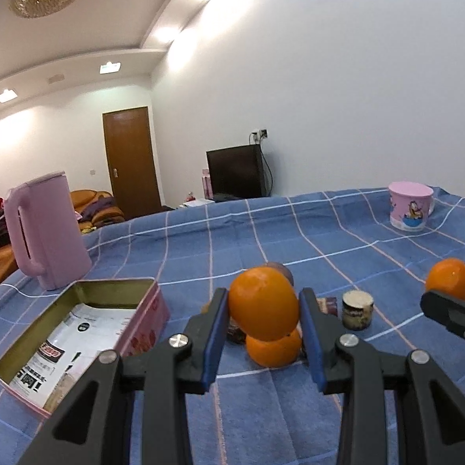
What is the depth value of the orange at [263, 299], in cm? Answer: roughly 11 cm
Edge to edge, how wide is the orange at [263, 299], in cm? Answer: roughly 3 cm
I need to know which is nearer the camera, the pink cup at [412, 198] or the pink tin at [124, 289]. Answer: the pink tin
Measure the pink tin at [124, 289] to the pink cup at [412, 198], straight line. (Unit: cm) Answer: roughly 51 cm
